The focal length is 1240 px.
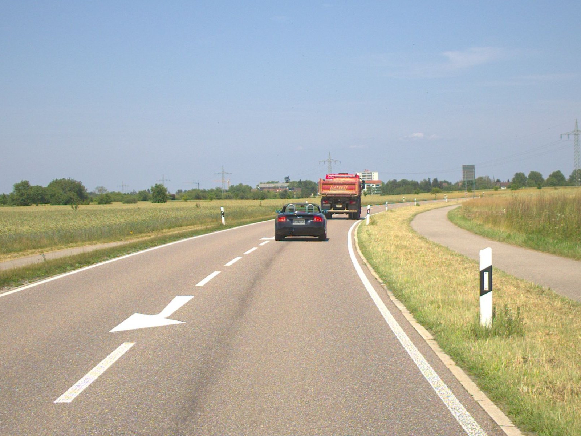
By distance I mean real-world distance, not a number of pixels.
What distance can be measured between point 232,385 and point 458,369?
2241 mm

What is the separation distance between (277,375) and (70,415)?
2.45 meters

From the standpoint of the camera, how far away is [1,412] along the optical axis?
28.7 ft

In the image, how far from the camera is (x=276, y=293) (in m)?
19.2

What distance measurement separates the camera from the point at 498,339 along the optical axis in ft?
40.7

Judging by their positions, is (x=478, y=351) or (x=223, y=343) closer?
(x=478, y=351)

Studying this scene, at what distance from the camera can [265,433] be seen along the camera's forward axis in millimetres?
8104

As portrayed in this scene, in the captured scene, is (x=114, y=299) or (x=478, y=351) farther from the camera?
(x=114, y=299)

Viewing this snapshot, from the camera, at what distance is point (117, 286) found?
20.7 meters

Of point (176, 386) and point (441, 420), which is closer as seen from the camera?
point (441, 420)

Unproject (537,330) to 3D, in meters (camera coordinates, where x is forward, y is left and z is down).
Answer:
(13.37, -2.66, 1.20)

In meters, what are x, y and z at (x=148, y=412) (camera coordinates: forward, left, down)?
(8.74, 1.00, 1.36)

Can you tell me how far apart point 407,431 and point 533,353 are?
138 inches

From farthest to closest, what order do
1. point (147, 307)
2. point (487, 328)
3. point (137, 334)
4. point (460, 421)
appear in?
point (147, 307), point (137, 334), point (487, 328), point (460, 421)

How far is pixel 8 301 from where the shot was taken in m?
17.6

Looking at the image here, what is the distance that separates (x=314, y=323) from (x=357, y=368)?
3736mm

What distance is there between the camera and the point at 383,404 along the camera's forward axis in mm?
9143

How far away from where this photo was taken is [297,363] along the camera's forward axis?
11431 millimetres

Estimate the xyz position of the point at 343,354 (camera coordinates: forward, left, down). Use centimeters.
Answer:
(1200, -51, 130)

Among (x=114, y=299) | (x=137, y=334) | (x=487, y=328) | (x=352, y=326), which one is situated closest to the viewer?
(x=487, y=328)

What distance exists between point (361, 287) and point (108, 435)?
12.8 m

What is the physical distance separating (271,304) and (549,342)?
571cm

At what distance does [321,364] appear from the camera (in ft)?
36.8
